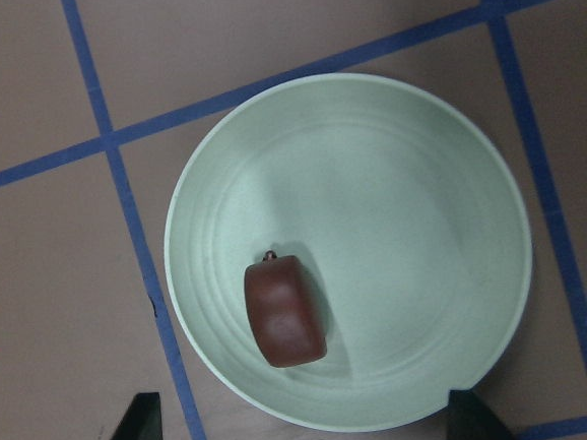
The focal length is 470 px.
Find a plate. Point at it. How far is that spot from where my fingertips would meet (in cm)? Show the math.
Where the fingertips would meet: pixel (301, 402), depth ≈ 16.0 cm
Plate: pixel (355, 175), depth ≈ 27.9 cm
Forward = object depth - fingertip depth = 27.9 - 16.0 = 11.9 cm
Right of the fingertips ≈ 4.1 cm
Down from the fingertips ≈ -9.2 cm
Straight-line distance = sqrt(forward^2 + right^2 + down^2) = sqrt(11.9^2 + 4.1^2 + (-9.2)^2) = 15.6 cm
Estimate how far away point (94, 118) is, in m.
0.309
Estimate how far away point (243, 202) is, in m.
0.292
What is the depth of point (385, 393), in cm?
27.8
